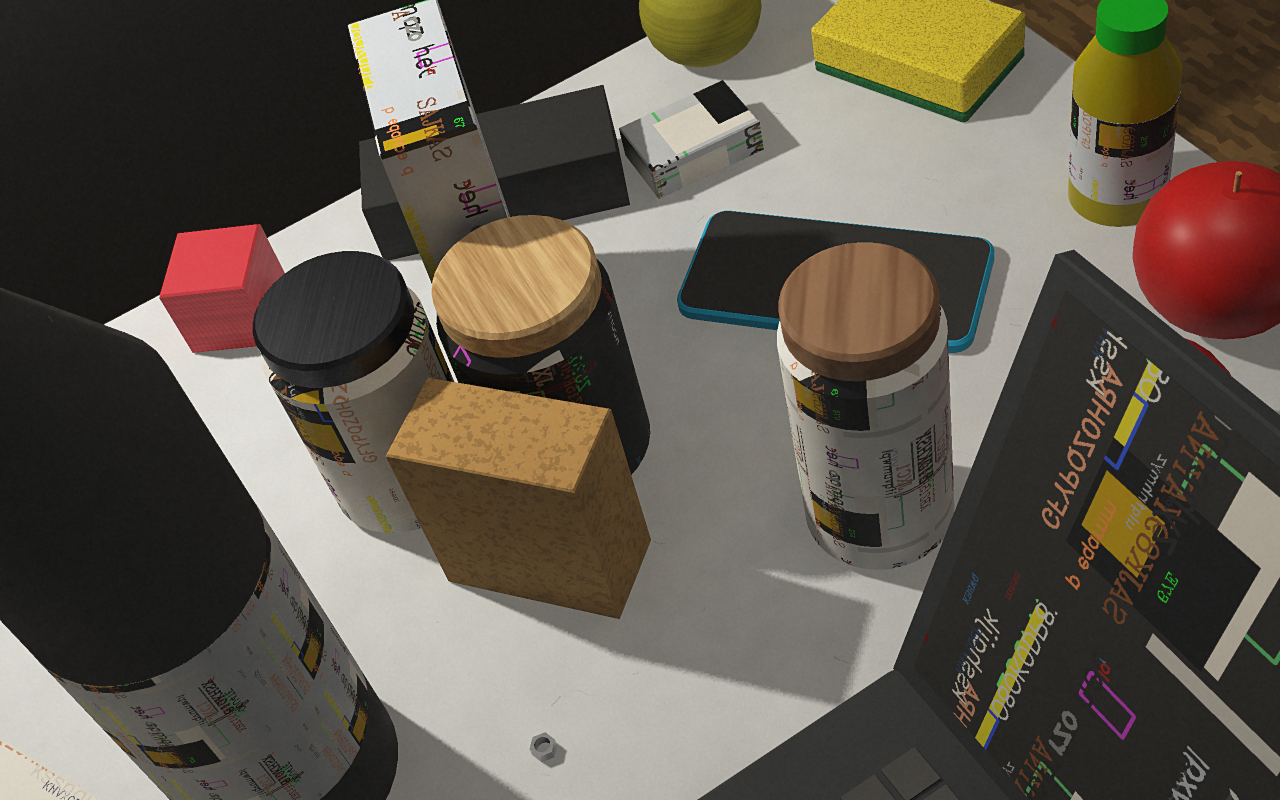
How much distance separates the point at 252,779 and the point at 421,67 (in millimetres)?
298

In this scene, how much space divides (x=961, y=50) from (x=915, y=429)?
1.000 feet

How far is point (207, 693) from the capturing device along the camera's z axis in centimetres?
53.1

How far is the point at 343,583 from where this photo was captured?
717mm

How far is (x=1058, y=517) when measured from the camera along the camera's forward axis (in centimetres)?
52.9

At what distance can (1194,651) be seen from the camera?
491 millimetres

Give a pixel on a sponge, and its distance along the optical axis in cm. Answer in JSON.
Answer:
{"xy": [922, 50], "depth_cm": 82.9}

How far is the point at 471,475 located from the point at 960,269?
0.903ft

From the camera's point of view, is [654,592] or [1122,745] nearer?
[1122,745]

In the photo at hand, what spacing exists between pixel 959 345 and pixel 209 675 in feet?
1.233

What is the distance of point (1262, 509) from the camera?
0.456m

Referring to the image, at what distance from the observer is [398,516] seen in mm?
712

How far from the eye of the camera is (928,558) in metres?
0.671

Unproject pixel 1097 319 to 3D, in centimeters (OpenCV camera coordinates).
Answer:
(14.3, -2.5, 49.4)

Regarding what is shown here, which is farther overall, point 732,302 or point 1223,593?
point 732,302

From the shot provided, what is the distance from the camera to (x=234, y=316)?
2.629 ft

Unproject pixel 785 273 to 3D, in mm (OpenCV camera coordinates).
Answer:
(72, -62, 777)

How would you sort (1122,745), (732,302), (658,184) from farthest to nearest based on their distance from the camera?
1. (658,184)
2. (732,302)
3. (1122,745)

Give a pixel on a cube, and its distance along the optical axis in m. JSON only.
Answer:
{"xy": [219, 285], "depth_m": 0.788}
